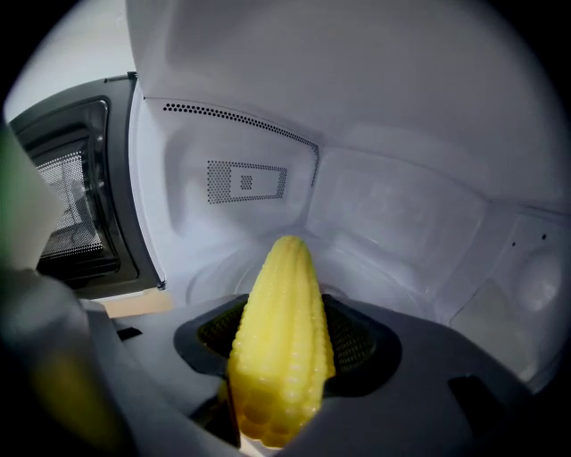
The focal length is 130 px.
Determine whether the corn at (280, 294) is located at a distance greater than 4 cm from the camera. Yep.
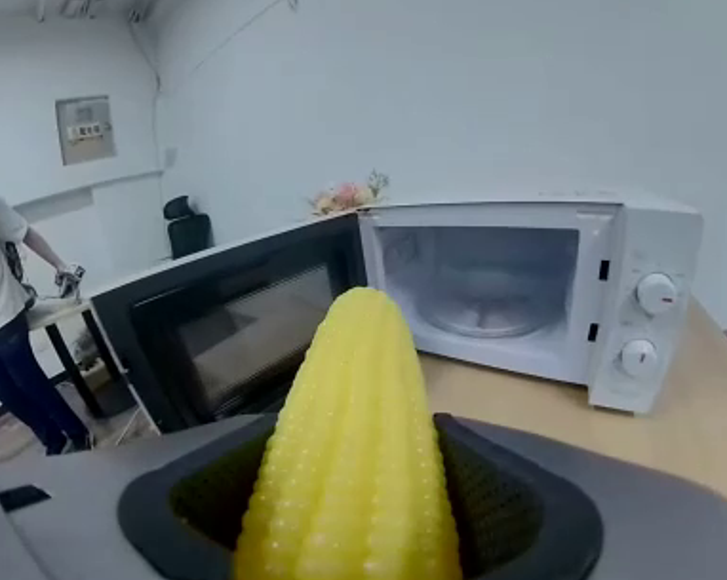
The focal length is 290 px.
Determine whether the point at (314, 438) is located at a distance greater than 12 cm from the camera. Nope.
